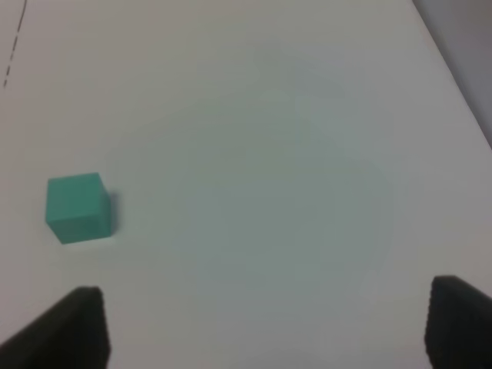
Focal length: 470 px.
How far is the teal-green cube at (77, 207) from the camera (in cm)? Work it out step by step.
Actual size ≈ 5.5 cm
Endpoints: (73, 176), (82, 241)
Size in the image = √((82 - 73)² + (241 - 176)²) = 66 px
Distance = focal length · actual size / size in the image = 470 · 5.5 / 66 = 39.2 cm
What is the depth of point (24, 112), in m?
0.49
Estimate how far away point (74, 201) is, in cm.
38.0
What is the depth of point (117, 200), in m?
0.43
